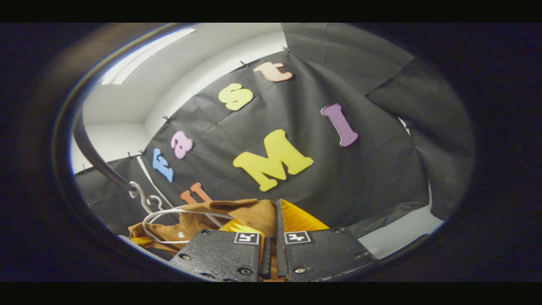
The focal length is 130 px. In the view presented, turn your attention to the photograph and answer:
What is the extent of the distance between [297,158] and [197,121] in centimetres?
66.2

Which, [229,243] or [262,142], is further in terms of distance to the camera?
[262,142]

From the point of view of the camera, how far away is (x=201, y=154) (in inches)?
28.61

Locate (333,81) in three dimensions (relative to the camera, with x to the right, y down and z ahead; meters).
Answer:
(0.349, -0.514, 0.492)

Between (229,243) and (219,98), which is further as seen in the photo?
(219,98)

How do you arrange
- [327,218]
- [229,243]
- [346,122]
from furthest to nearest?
[327,218]
[346,122]
[229,243]

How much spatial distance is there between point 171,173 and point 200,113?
1.936 ft

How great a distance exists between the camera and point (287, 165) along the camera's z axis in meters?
0.68

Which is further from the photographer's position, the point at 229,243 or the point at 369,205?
the point at 369,205

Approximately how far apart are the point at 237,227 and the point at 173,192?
1.13 metres

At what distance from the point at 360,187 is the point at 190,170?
1.16m

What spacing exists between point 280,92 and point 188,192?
39.47 inches

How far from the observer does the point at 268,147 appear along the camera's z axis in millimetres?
661

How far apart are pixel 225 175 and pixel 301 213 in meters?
0.71

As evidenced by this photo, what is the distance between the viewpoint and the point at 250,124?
2.101ft

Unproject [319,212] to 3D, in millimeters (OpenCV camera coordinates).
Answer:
(320, 381, 753)

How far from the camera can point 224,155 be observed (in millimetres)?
718

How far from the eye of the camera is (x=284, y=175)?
699 mm

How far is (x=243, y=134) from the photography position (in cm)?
66.3

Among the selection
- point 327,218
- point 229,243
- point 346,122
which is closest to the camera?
point 229,243

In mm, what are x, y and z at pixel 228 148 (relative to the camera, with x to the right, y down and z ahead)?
(-243, -89, 698)

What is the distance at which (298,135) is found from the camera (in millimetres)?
625

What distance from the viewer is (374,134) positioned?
538 mm
